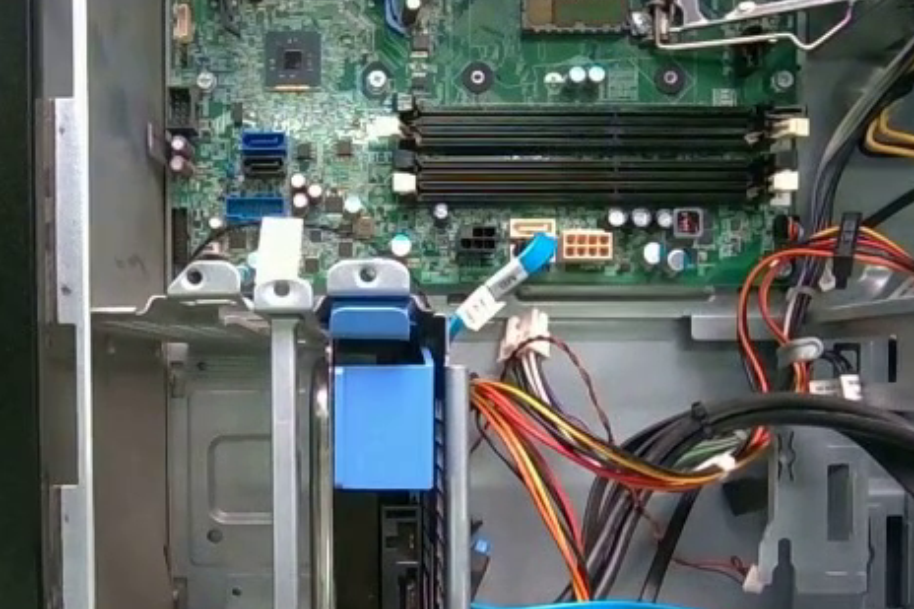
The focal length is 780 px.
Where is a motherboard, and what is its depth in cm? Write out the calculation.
Pixel: (432, 85)
Edges: (168, 99), (794, 99)
Apparent span = 794 - 168 = 626 px
Real span: about 24.5 cm
Depth = focal length * real span / apparent span = 780 * 24.5 / 626 = 30.5 cm
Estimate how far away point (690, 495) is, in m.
0.32
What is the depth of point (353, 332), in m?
0.16
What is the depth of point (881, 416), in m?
0.23
